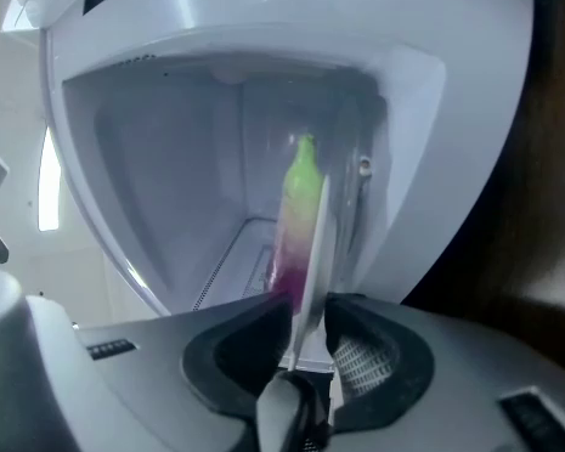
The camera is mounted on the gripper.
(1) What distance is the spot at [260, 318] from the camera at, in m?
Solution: 0.077 m from the camera.
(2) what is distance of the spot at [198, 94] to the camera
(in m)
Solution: Roughly 0.163 m from the viewpoint.
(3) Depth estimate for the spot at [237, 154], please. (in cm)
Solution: Somewhere near 30.0 cm.
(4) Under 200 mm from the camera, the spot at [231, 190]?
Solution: no
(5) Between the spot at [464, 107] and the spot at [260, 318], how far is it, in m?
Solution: About 0.106 m.
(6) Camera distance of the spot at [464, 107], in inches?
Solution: About 1.2 in.
